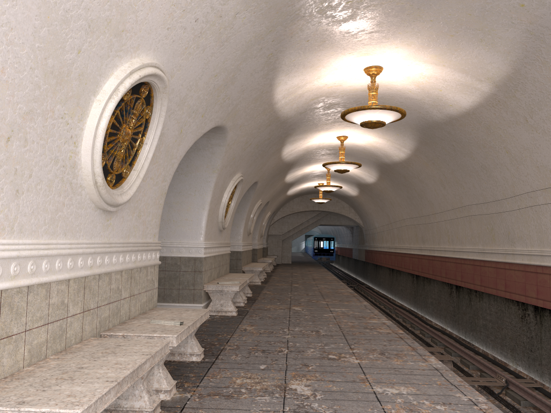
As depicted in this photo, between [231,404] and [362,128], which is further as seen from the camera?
[362,128]

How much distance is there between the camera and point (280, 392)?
3.97m

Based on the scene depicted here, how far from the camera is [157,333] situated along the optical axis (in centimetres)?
381

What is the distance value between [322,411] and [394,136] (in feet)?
28.5

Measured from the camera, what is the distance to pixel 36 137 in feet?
8.76

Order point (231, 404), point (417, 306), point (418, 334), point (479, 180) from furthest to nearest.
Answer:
1. point (417, 306)
2. point (418, 334)
3. point (479, 180)
4. point (231, 404)

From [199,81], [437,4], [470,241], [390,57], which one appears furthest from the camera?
[470,241]

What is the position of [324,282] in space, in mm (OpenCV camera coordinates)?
(1582, 2447, 15335)

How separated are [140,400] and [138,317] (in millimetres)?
1323

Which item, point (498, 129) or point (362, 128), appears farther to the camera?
point (362, 128)

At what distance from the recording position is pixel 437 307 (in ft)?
45.2

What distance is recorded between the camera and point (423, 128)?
982 cm

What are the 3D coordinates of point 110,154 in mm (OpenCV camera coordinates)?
(-1256, -394, 3622)

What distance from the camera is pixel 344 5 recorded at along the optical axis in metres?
5.33

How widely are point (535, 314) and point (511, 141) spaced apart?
9.98 ft

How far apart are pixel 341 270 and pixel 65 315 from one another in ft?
126

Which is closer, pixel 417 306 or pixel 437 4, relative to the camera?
pixel 437 4

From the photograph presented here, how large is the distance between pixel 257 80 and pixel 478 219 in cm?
647

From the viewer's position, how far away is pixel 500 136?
7833 mm

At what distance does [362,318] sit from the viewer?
811cm

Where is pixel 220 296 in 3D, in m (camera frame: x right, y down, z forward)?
(-0.93, 1.52, 8.11)

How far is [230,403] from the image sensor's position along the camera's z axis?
3.68 meters

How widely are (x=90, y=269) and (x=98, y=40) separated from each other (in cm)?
165
